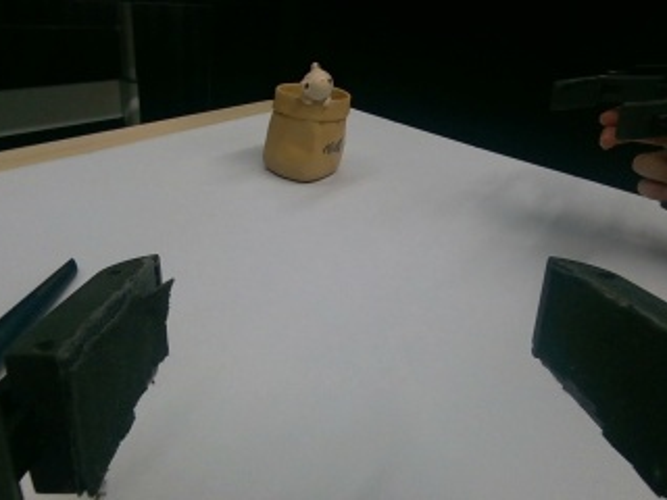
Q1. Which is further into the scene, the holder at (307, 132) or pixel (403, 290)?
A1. holder at (307, 132)

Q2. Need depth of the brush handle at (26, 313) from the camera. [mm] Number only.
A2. 218

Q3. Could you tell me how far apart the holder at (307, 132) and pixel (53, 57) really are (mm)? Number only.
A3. 1667

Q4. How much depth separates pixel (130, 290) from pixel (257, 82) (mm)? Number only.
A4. 1517

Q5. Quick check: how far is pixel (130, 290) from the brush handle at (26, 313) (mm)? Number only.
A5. 196

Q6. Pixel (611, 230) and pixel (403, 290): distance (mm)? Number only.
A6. 268

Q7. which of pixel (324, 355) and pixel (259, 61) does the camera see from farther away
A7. pixel (259, 61)

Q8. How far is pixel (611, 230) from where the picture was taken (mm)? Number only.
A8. 450

